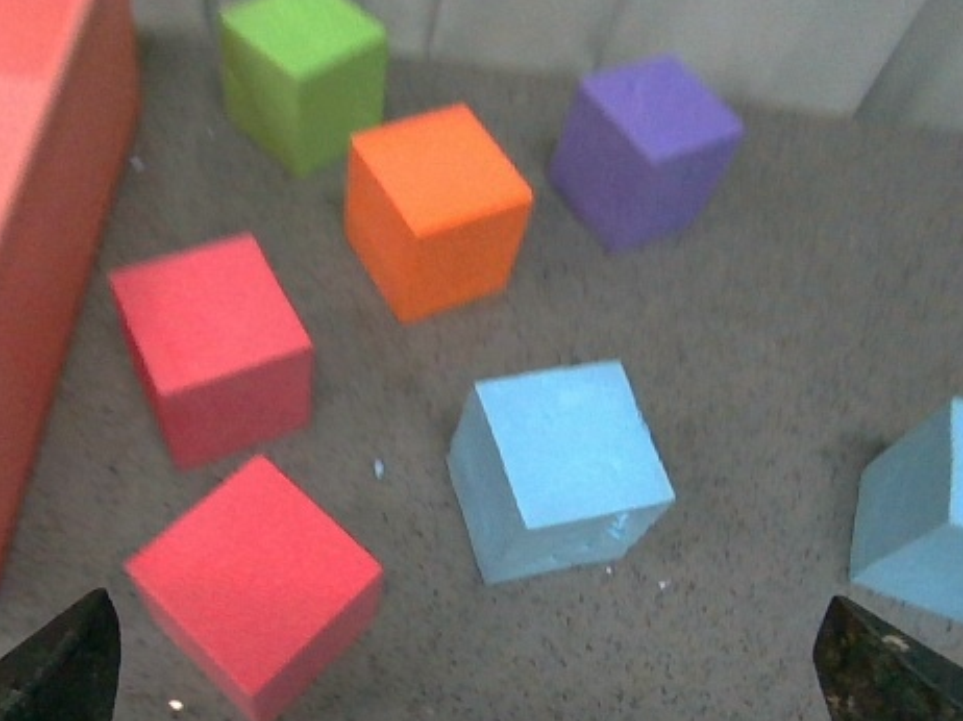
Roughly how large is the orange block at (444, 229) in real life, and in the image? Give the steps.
Physical size ≈ 8.7 cm
Edges: (406, 118), (470, 301)
Apparent size = √((470 − 406)² + (301 − 118)²) = 194 px
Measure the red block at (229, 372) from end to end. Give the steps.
Physical size ≈ 8.0 cm
Edges: (185, 252), (256, 443)
Apparent size = √((256 − 185)² + (443 − 252)²) = 204 px
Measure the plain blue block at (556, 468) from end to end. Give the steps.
Physical size ≈ 8.1 cm
Edges: (455, 488), (656, 450)
Apparent size = √((656 − 455)² + (488 − 450)²) = 205 px
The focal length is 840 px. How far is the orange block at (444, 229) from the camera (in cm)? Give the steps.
Depth = focal length × physical size / apparent size = 840 × 8.7 / 194 = 37.7 cm
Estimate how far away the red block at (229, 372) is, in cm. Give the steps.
Depth = focal length × physical size / apparent size = 840 × 8.0 / 204 = 32.9 cm
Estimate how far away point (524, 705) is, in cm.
31.2
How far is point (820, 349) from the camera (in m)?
0.416
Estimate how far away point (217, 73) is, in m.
0.471
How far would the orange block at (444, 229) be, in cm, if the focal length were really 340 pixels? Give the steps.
Depth = focal length × physical size / apparent size = 340 × 8.7 / 194 = 15.2 cm
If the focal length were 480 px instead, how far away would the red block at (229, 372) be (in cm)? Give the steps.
Depth = focal length × physical size / apparent size = 480 × 8.0 / 204 = 18.8 cm
